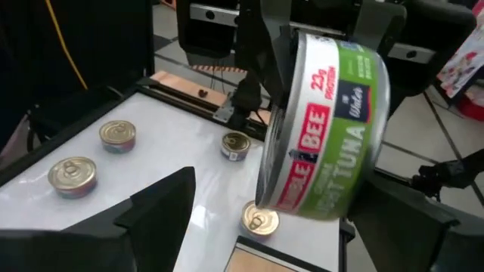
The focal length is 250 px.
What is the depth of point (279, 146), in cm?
9.1
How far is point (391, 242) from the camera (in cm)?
7.5
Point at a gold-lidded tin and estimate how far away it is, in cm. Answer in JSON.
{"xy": [236, 140], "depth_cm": 71.5}
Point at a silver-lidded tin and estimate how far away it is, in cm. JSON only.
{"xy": [118, 131], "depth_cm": 63.0}
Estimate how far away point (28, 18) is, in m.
1.359
